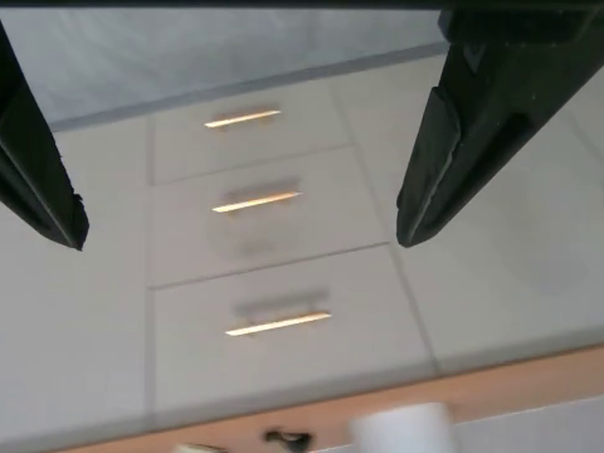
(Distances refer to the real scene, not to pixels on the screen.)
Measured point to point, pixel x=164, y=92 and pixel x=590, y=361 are 37.4 inches apart.
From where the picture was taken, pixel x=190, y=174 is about 32.0 inches away.
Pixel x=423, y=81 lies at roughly 35.7 inches from the camera.
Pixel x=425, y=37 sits 39.6 inches from the camera.
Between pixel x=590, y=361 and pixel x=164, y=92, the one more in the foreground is pixel x=590, y=361.
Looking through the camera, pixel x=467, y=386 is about 21.8 inches away.
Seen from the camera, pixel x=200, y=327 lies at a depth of 24.8 inches.
